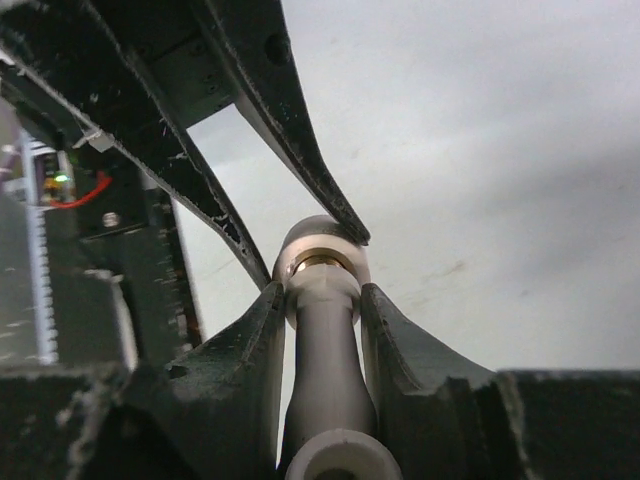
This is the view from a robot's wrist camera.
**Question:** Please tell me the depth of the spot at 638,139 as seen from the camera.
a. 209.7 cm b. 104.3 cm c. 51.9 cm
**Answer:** c. 51.9 cm

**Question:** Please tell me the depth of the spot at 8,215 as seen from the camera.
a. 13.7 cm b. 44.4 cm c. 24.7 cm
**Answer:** b. 44.4 cm

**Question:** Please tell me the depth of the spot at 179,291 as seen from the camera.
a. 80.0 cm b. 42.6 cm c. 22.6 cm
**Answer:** b. 42.6 cm

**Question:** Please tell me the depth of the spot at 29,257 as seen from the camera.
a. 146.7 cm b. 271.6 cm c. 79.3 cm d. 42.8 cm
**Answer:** d. 42.8 cm

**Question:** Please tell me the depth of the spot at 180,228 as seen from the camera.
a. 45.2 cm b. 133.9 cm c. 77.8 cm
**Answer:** a. 45.2 cm

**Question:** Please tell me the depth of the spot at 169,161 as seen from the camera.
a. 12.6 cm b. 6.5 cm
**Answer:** a. 12.6 cm

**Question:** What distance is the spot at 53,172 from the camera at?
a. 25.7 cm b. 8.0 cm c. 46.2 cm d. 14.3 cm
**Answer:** c. 46.2 cm

